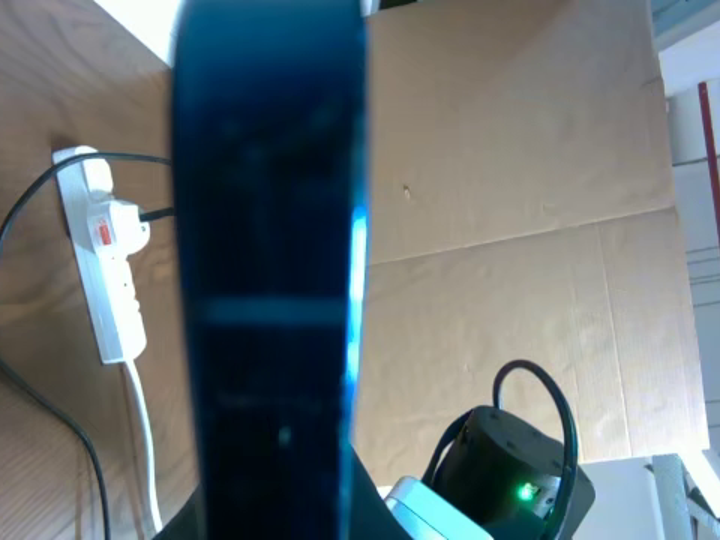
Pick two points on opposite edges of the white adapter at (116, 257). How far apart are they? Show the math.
Actual size ≈ 19.2 cm
Opposite edges: (92, 160), (140, 353)
Size in the image = √((140 − 92)² + (353 − 160)²) = 199 px
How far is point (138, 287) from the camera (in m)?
0.570
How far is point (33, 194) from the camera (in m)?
0.404
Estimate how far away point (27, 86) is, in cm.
42.3
